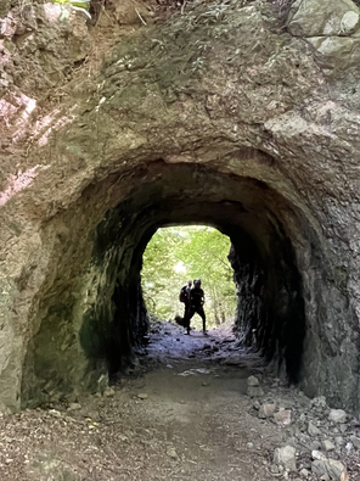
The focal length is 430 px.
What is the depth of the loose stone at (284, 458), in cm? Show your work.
Edges: (288, 444), (288, 471)
True size ≈ 22.0 cm
Apparent size = 471 - 444 = 27 px
Distance from the camera = focal length × true size / apparent size = 430 × 22.0 / 27 = 350.4 cm
